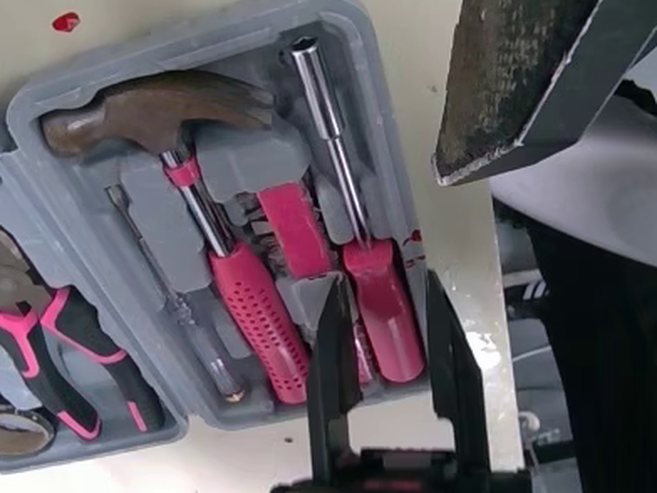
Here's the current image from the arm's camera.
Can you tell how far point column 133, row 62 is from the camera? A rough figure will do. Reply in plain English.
It's roughly 0.19 m from the lens.
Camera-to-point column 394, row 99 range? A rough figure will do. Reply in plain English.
Approximately 0.22 m.
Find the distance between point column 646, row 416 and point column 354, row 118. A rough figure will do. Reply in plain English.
It's about 0.84 m.
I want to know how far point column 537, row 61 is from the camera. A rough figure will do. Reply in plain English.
That's 0.07 m.
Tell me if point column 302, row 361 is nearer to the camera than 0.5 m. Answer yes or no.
yes
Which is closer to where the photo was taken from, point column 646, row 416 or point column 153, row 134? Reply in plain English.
Looks like point column 153, row 134.
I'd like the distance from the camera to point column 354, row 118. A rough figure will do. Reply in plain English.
Estimated at 0.21 m.
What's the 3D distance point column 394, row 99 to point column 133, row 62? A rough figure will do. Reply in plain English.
roughly 0.09 m
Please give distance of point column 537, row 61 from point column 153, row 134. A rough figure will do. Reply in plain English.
That's roughly 0.16 m.
